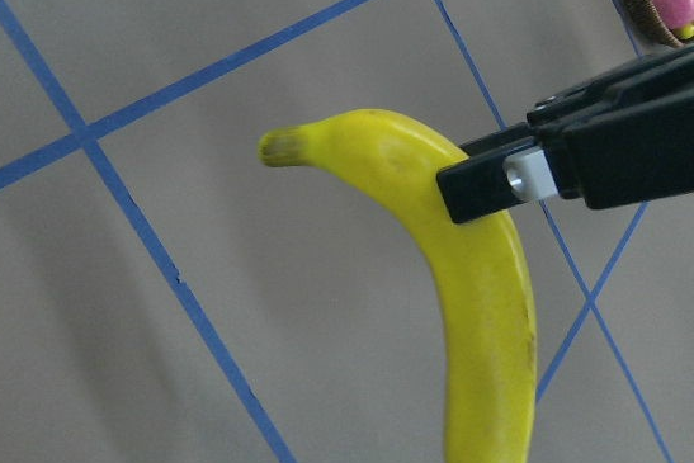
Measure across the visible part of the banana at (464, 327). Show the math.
Actual span ≈ 15.9 cm
Edge pixels: (343, 114), (530, 443)
Apparent span = √((530 - 343)² + (443 - 114)²) = 378 px
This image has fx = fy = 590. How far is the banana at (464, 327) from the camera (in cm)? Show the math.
Distance from the camera = focal length × actual span / apparent span = 590 × 15.9 / 378 = 24.8 cm
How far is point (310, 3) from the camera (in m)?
0.479
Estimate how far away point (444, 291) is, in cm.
24.1
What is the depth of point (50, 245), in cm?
32.2
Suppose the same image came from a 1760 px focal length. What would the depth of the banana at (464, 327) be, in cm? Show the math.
Distance from the camera = focal length × actual span / apparent span = 1760 × 15.9 / 378 = 74.0 cm
